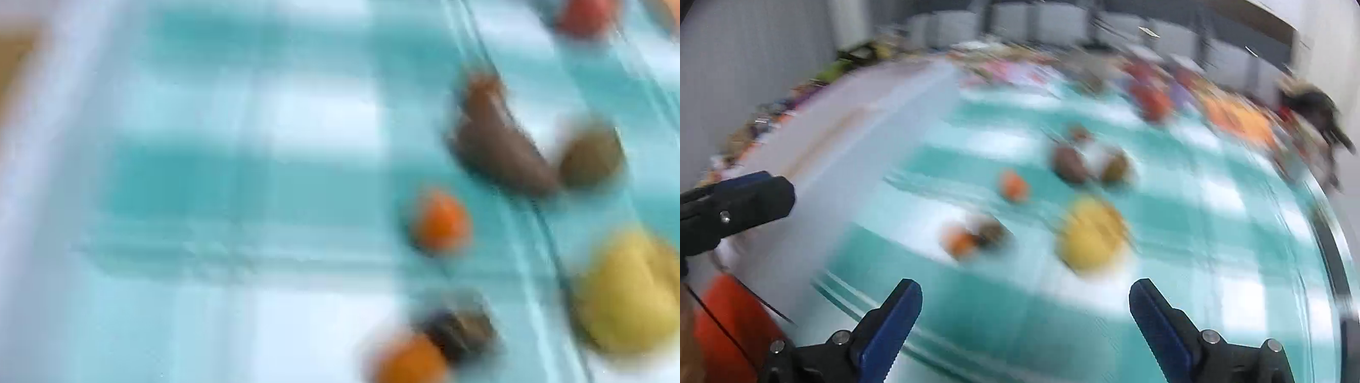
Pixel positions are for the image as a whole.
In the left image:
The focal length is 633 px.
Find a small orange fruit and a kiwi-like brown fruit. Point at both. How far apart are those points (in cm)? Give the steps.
Small orange fruit: at (442, 222), depth ≈ 32.6 cm
Kiwi-like brown fruit: at (593, 159), depth ≈ 38.2 cm
Gap across the image ≈ 10.8 cm
Depth gap = 38.2 - 32.6 = 5.6 cm
Straight-line distance = √(gap across the image² + depth gap²) = √(10.8² + 5.6²) = 12.2 cm
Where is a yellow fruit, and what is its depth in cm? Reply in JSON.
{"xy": [634, 297], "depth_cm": 29.1}
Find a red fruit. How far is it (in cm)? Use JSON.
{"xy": [588, 5], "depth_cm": 53.1}
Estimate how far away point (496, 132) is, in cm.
37.8
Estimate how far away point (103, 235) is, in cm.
30.6
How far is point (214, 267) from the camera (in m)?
0.308
